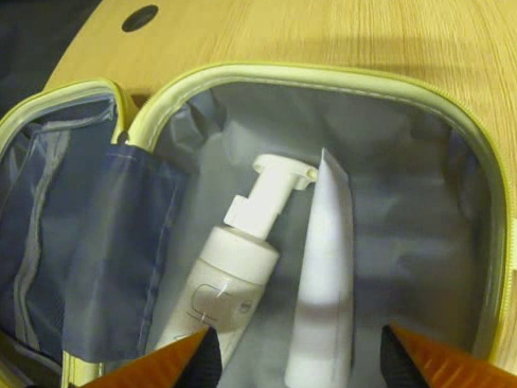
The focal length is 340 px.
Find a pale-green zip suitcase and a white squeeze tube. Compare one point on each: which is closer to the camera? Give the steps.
Pale-green zip suitcase: at (430, 181), depth: about 19.3 cm
White squeeze tube: at (322, 277), depth: about 16.5 cm
Comparison: 16.5 < 19.3
Closer: white squeeze tube
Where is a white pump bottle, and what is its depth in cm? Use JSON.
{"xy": [230, 282], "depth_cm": 17.2}
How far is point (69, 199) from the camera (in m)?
0.23
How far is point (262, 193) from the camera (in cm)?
19.4
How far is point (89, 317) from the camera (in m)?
0.16
